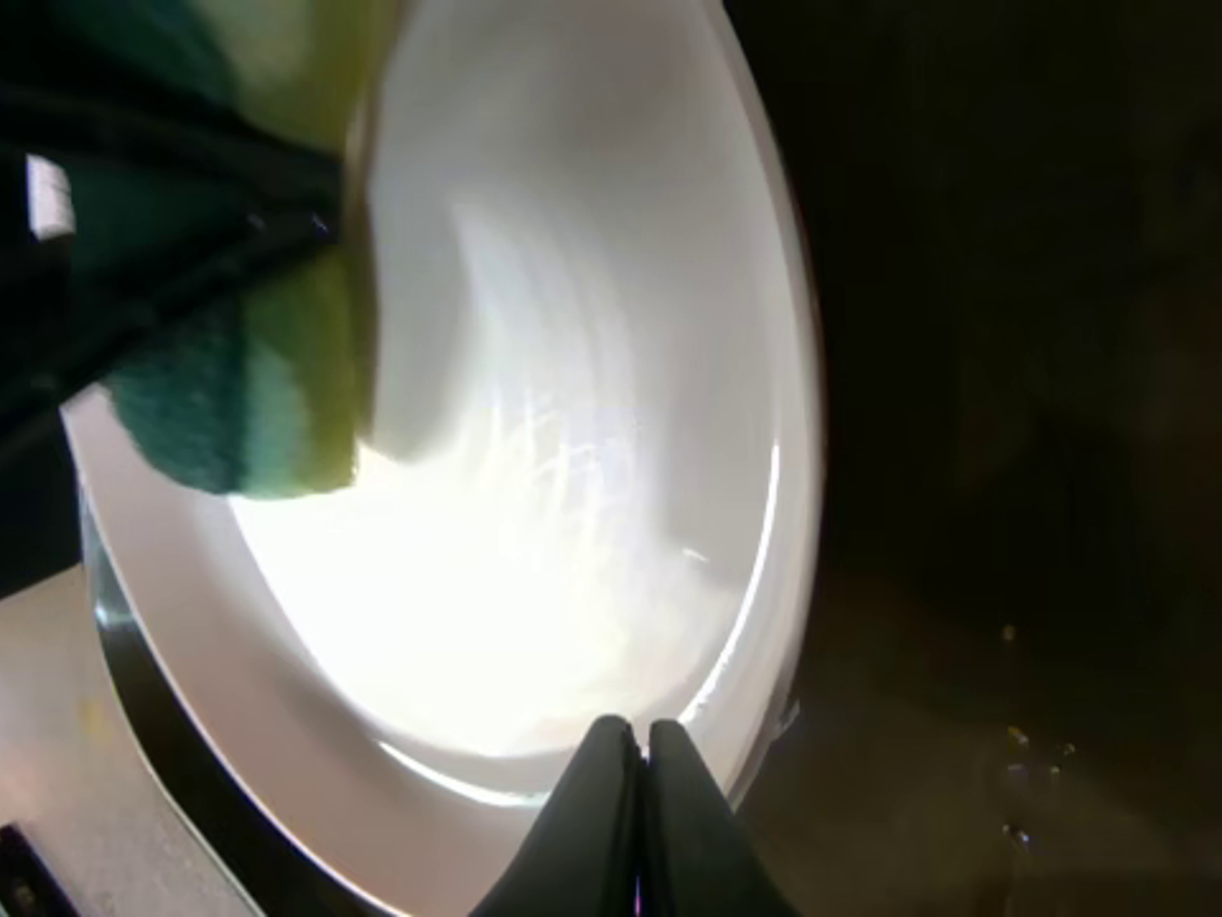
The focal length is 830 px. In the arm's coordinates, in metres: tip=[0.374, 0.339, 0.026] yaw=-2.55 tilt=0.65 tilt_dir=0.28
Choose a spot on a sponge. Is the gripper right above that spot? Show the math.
Sponge: pixel (238, 393)
Where the gripper would land: (734, 677)
Offset right in the image: about -0.080 m
Offset up in the image: about 0.033 m
Image right, in the arm's axes = (cos(yaw), sin(yaw)) = (cos(-2.55), sin(-2.55)) = (-0.830, -0.558)
Image up, in the arm's axes = (-sin(yaw), cos(yaw)) = (0.558, -0.830)
Move = offset right * image right + offset up * image up = -0.080 * (-0.830, -0.558) + 0.033 * (0.558, -0.830) = (0.085, 0.017) m
Target = tip + move = (0.374, 0.339) + (0.085, 0.017) = (0.459, 0.356) m
Length of the move = sqrt(0.085^2 + 0.017^2) = 0.087 m
Lined up (within 0.02 m)? 0.087 >= 0.02, so no
